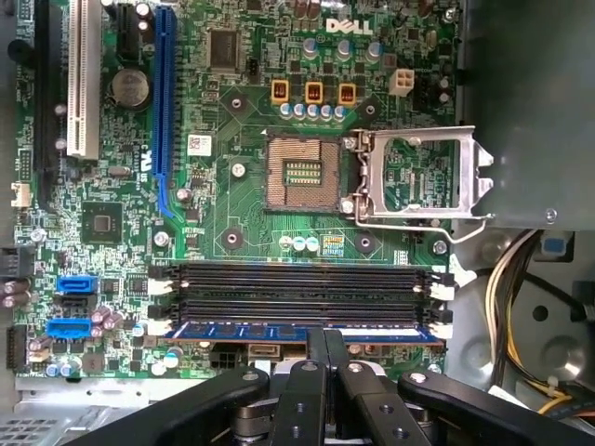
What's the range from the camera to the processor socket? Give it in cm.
20.5 cm

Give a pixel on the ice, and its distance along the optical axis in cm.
not visible

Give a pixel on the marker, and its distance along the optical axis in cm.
not in view

